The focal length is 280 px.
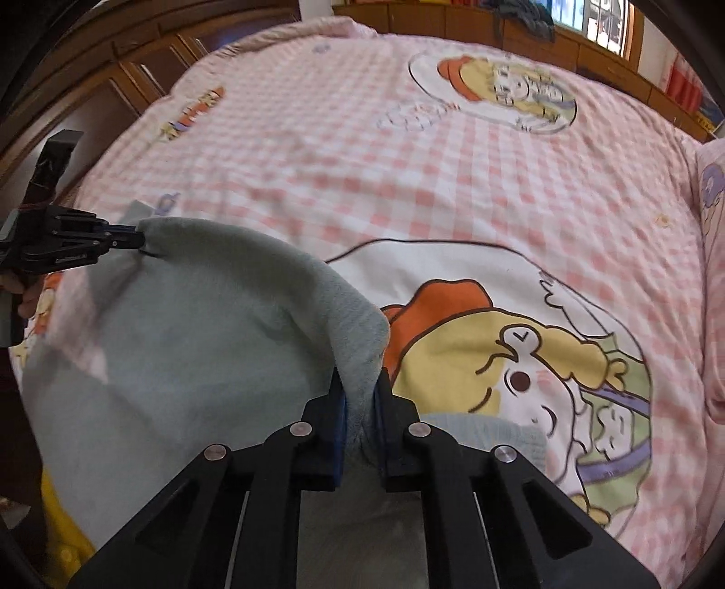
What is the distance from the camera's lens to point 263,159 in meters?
0.324

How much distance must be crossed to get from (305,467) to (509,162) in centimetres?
37.4

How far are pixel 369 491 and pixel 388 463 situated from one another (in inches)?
2.98

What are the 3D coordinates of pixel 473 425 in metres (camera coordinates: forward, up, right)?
(0.124, -0.061, 0.056)

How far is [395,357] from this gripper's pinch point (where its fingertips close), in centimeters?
5.8

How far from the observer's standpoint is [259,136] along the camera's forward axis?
0.367m

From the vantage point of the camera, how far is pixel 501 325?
0.597 ft

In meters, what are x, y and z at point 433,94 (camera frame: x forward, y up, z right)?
(0.380, 0.371, 0.123)

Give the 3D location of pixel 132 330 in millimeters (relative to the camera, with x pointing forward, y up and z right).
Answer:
(178, -22, -198)

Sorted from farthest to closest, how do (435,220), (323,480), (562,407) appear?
(435,220), (562,407), (323,480)

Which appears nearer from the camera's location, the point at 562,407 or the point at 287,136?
the point at 562,407

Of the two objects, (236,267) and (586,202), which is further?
(586,202)

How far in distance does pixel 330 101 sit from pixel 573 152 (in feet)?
1.388

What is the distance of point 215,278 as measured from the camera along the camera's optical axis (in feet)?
0.624

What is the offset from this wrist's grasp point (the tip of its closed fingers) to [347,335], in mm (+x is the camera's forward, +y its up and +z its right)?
(3, 22, -9)

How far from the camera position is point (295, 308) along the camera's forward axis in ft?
0.535

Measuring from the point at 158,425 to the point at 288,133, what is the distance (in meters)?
0.402

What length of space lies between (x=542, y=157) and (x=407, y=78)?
11.68 inches

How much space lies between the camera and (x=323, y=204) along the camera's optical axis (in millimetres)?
260

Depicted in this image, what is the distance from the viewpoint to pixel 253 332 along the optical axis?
169 mm

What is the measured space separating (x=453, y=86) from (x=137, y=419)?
63.2cm

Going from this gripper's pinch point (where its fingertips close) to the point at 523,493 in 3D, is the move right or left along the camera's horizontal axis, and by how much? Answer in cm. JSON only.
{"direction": "right", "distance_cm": 3.8}

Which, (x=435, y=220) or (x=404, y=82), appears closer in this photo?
(x=435, y=220)

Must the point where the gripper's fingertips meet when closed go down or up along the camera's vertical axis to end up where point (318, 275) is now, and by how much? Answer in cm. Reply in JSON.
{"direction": "up", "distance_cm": 5.4}

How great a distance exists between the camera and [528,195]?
0.817 feet

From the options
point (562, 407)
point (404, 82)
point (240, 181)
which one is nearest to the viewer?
point (562, 407)

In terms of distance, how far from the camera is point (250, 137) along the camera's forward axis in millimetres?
371
